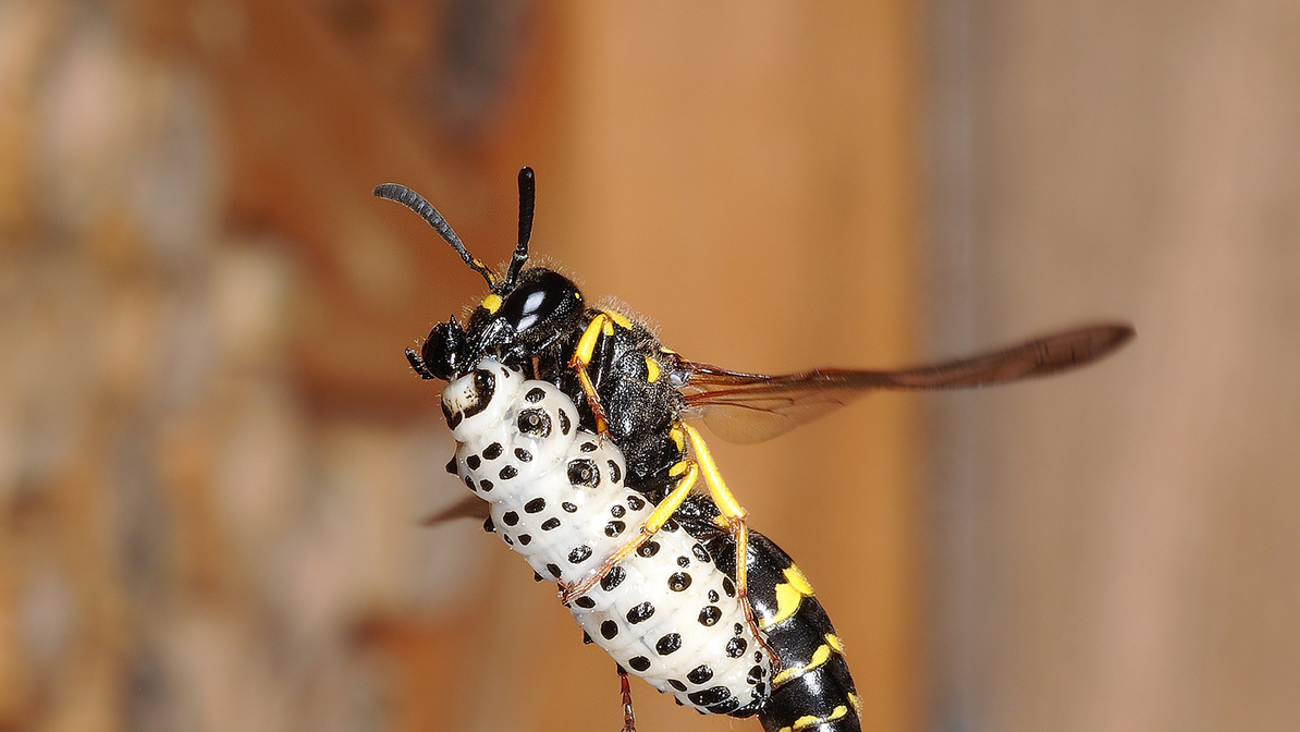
Estimate how far from the lens the white larva at pixel (588, 526) is. Reply in plain English.
=> The distance between the lens and the white larva at pixel (588, 526) is 5.0 cm.
what depth is the wasp at pixel (664, 492) at
Reply in plain English.
=> Measured from the camera, the wasp at pixel (664, 492) is 5.3 cm away.
how far apart the white larva at pixel (588, 526) and the spot at (40, 7)
Reply in plain English.
=> The distance of the white larva at pixel (588, 526) from the spot at (40, 7) is about 3.4 cm.
What is the distance between the camera and the spot at (819, 661)? Reply in plain English.
=> Measured from the camera, the spot at (819, 661) is 5.5 cm away.
